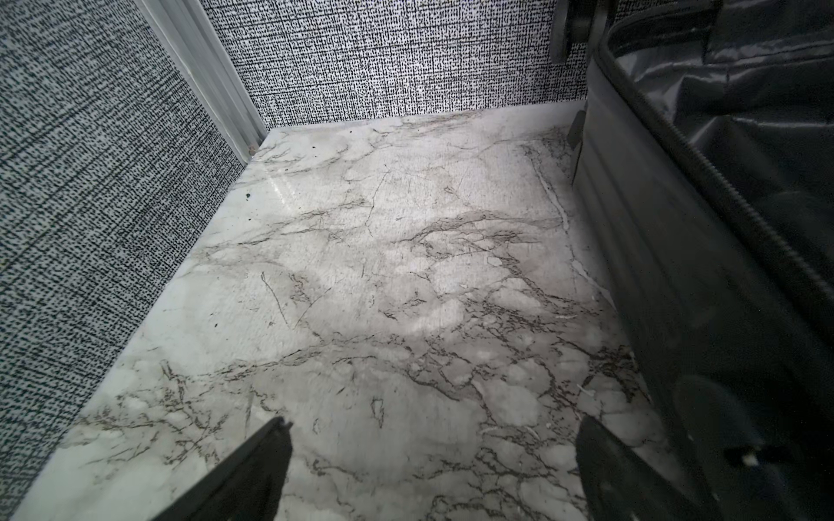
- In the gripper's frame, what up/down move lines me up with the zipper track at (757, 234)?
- The gripper should go 5.7 centimetres up.
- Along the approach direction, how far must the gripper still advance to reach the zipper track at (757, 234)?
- Close to 1.9 centimetres.
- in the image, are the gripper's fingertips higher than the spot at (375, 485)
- Yes.
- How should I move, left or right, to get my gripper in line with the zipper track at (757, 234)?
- Looks like right.
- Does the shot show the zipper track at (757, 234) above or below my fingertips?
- In the shot, the zipper track at (757, 234) is above the fingertips.
